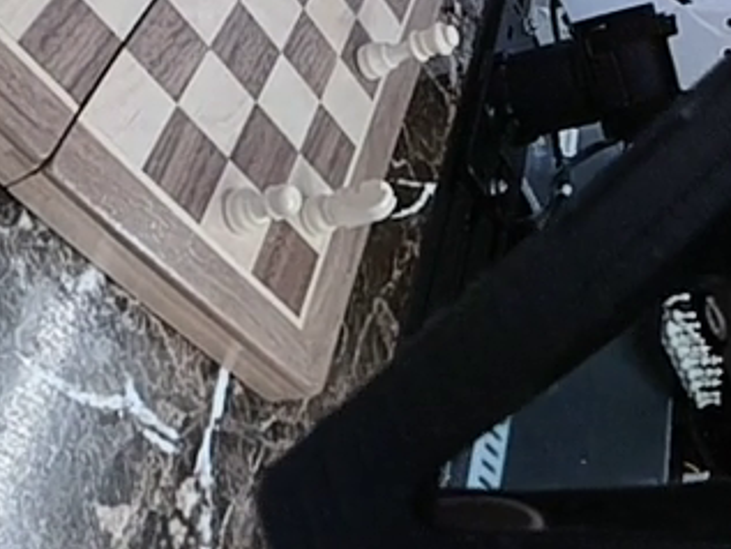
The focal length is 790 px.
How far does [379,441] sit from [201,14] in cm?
24.6

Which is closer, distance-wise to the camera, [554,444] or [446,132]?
[446,132]

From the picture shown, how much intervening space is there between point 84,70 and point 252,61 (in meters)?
0.084

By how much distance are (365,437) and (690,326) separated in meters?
0.789

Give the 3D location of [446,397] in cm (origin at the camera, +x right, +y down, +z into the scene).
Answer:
(0.7, 1.1, 6.8)

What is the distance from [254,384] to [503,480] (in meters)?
0.224

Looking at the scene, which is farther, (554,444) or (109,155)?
(554,444)

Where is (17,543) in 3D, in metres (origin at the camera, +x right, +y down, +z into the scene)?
(-0.108, 0.079, 0.216)

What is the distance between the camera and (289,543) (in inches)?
2.87

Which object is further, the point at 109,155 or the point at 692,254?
the point at 109,155

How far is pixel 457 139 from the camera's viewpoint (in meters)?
0.493

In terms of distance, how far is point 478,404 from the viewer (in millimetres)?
68

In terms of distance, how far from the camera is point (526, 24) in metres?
0.604

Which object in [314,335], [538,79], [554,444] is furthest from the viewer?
[554,444]

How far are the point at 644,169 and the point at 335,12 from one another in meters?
0.314

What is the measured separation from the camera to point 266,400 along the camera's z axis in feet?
1.044

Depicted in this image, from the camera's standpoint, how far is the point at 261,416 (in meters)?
0.315

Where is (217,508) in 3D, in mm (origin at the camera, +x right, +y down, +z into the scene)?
(-57, 87, 286)

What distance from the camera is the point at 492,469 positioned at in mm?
462

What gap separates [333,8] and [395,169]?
105 mm

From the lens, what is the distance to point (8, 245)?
0.761 ft

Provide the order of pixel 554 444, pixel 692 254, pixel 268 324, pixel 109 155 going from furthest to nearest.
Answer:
1. pixel 554 444
2. pixel 268 324
3. pixel 109 155
4. pixel 692 254

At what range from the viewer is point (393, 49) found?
1.169 feet
